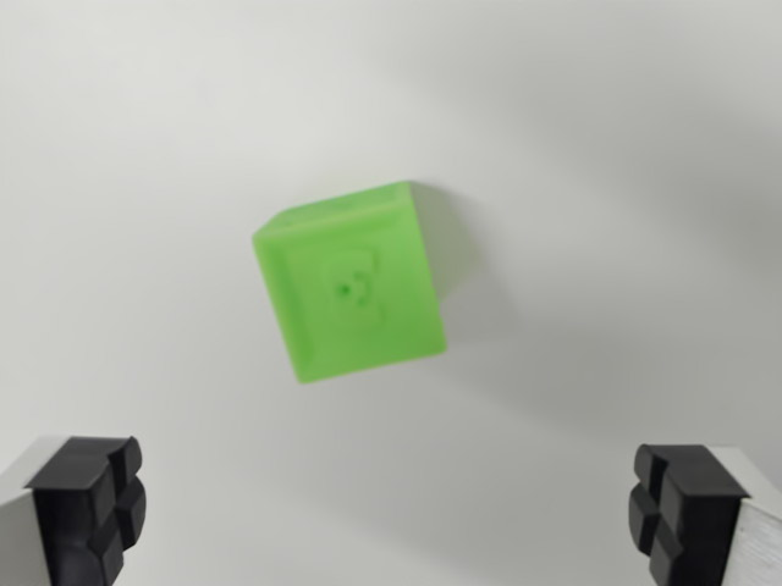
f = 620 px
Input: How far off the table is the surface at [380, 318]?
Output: 5.2 cm.
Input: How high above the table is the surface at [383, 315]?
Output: 5.2 cm.
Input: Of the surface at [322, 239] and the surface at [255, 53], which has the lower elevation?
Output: The surface at [255, 53].
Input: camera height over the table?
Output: 25.1 cm.
